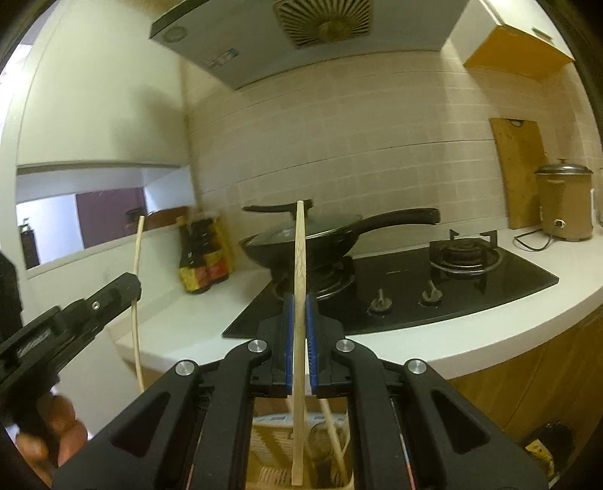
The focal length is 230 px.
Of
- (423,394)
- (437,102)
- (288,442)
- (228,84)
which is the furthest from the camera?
(228,84)

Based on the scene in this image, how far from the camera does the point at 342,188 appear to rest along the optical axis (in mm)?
800

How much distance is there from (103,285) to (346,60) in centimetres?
110.8

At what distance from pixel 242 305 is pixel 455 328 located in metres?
0.49

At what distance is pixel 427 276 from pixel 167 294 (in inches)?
30.60

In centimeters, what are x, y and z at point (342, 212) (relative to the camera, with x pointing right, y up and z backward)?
(15.2, 11.9, -81.9)

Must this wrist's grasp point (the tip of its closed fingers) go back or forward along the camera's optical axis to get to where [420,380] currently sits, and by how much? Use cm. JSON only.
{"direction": "back", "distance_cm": 7.1}

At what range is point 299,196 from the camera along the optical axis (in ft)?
2.76

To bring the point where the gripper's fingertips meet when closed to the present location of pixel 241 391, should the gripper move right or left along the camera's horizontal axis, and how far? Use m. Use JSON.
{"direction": "left", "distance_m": 0.018}

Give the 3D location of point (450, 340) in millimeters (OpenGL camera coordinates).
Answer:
(218, -138, -264)

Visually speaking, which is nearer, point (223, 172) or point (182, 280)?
point (182, 280)

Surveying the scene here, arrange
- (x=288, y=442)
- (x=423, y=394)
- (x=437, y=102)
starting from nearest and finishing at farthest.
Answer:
(x=423, y=394) < (x=288, y=442) < (x=437, y=102)

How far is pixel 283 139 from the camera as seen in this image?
804mm

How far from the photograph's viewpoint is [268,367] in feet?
0.23

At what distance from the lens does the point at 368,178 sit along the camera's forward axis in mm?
770

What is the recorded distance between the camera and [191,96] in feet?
2.73

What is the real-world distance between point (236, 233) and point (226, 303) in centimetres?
38.9

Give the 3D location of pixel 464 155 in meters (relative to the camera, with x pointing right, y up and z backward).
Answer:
(0.610, 0.336, -0.658)

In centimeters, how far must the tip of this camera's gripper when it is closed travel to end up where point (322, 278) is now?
43.9

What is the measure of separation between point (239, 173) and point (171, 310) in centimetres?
57.1

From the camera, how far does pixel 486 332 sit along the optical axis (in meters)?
0.24

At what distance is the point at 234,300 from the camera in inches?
24.61

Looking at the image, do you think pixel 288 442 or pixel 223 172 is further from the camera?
pixel 223 172

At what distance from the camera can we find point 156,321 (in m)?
0.55

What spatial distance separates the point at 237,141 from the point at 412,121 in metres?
0.68

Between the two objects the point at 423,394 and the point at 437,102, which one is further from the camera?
the point at 437,102

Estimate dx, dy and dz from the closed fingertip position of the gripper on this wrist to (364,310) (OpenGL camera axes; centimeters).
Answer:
(12.0, -8.7, -28.6)
